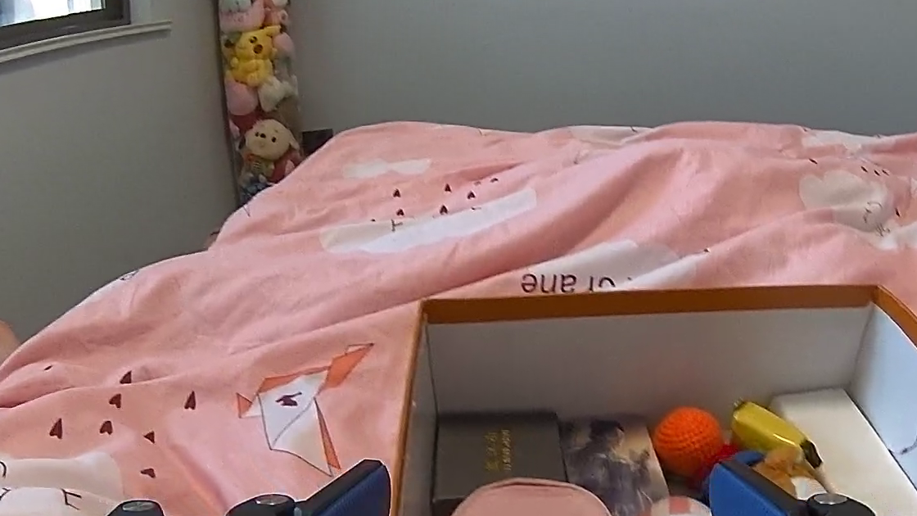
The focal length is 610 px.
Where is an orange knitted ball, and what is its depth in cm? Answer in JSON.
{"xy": [686, 434], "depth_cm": 34.8}
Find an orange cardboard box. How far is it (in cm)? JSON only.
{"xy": [656, 297], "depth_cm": 35.2}
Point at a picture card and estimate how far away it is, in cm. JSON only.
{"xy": [612, 463], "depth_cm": 35.5}
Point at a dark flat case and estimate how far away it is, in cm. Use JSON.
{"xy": [498, 461], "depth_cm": 34.1}
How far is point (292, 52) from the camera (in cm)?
181.9
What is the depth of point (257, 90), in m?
1.758
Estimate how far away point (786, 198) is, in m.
0.625
